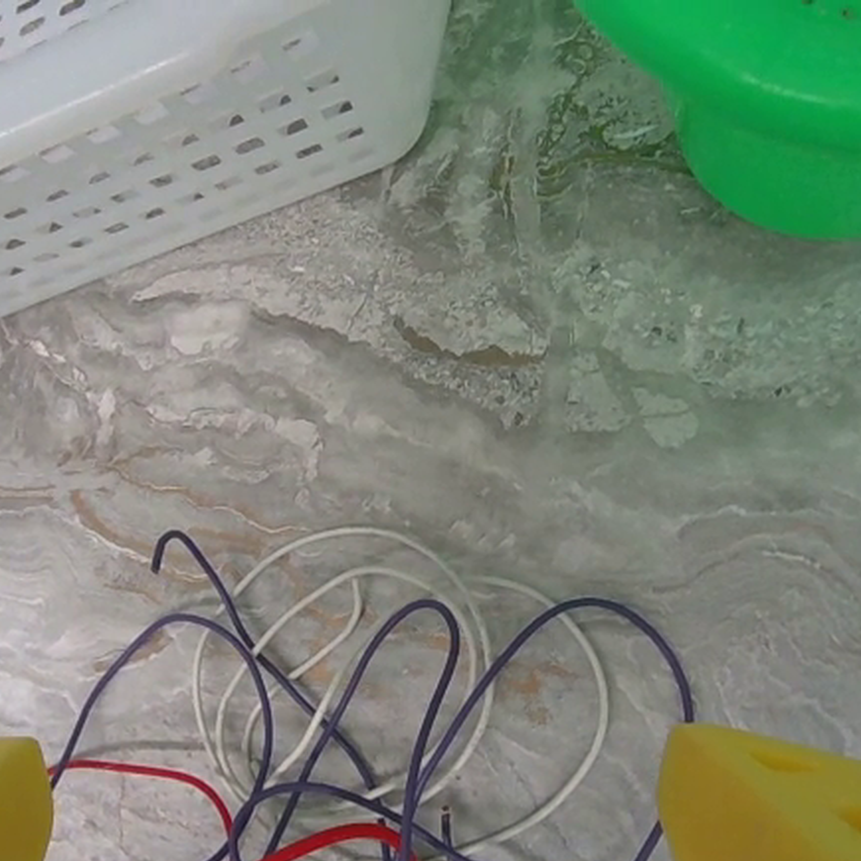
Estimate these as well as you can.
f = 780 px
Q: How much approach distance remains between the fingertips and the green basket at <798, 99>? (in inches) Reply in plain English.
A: The approach depth from the fingertips to the green basket at <798, 99> is about 1.3 inches.
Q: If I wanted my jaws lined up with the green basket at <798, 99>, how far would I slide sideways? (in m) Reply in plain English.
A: The lateral move that lines the hand up with the green basket at <798, 99> is 0.054 metres right.
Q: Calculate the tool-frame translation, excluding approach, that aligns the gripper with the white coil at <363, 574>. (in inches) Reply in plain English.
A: In the end effector's frame, pointing the fingers straight at the white coil at <363, 574> calls for a shift of 0.2 inches right and 1.3 inches down.
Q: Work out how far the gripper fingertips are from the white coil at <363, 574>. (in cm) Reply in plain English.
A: The gap between the jaw tips and the white coil at <363, 574> is about 10.2 centimetres.
